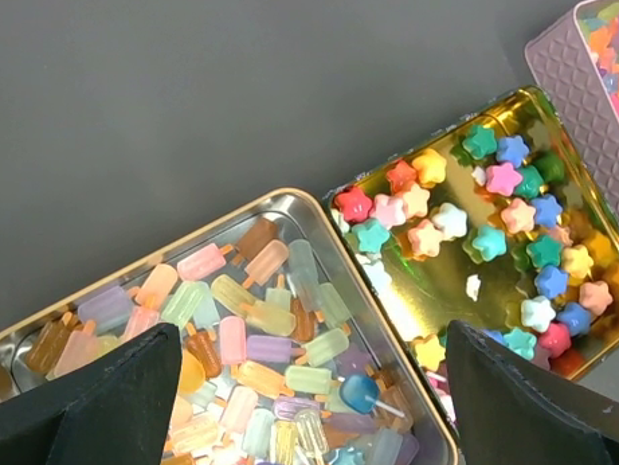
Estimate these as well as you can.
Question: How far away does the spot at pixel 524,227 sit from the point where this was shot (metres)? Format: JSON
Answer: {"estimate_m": 0.361}

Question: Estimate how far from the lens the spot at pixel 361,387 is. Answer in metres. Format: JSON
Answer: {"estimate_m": 0.314}

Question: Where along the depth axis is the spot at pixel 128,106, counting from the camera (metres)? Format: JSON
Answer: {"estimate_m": 0.320}

